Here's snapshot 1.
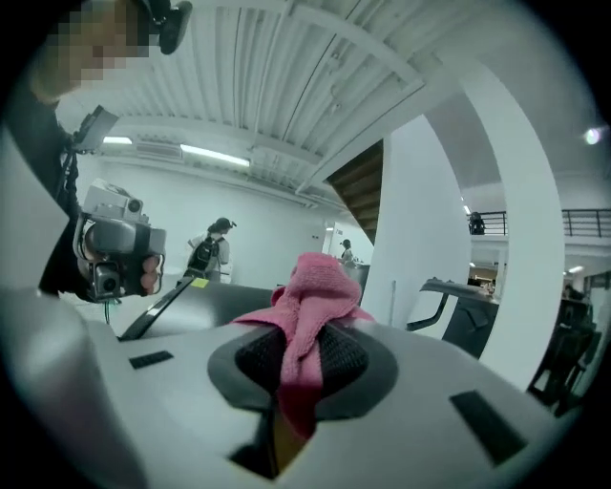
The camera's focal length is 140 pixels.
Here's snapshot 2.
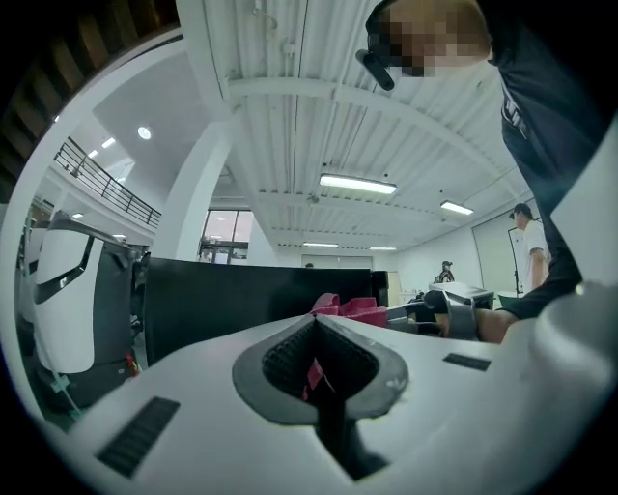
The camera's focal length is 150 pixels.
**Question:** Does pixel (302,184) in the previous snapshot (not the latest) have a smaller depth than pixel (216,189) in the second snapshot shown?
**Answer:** Yes.

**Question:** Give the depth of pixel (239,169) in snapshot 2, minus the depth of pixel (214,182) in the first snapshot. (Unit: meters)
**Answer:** -1.24 meters.

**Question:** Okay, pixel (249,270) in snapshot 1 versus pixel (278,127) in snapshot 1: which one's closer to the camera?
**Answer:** Pixel (278,127) in snapshot 1.

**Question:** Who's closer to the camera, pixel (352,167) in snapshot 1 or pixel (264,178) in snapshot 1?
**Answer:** Pixel (352,167) in snapshot 1.

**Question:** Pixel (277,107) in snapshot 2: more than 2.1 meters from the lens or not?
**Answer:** No.

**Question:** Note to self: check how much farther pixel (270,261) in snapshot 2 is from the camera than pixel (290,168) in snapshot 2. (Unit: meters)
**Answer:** About 3.74 meters.

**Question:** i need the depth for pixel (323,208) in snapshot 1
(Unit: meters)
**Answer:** About 4.11 meters.

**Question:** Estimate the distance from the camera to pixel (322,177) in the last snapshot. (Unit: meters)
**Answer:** About 1.92 meters.

